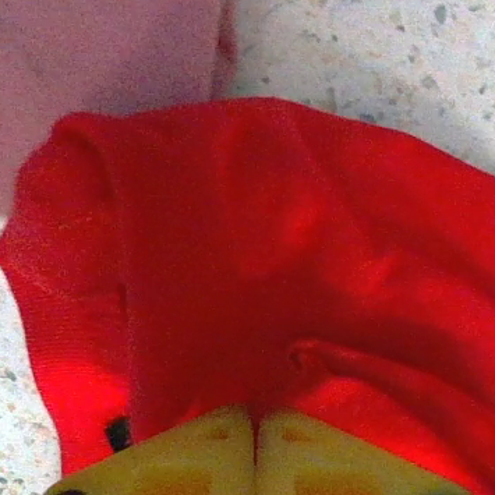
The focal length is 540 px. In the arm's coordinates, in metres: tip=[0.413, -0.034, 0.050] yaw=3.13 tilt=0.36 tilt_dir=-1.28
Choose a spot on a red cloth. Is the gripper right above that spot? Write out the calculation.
Red cloth: at (265, 253)
Where the gripper would land: (270, 378)
Gap right in the picture ≈ -0.001 m
Gap up in the picture ≈ 0.028 m
Picture right, in the arm's axes = (cos(yaw), sin(yaw)) = (cos(3.13), sin(3.13)) = (-1.000, 0.012)
Picture up, in the arm's axes = (-sin(yaw), cos(yaw)) = (-0.012, -1.000)
Move = gap right * picture right + gap up * picture up = -0.001 * (-1.000, 0.012) + 0.028 * (-0.012, -1.000) = (0.001, -0.028) m
Target = tip + move = (0.413, -0.034) + (0.001, -0.028) = (0.414, -0.062) m
Length of the move = sqrt(0.001^2 + (-0.028)^2) = 0.028 m
Lined up (within 0.02 m)? 0.028 >= 0.02, so no
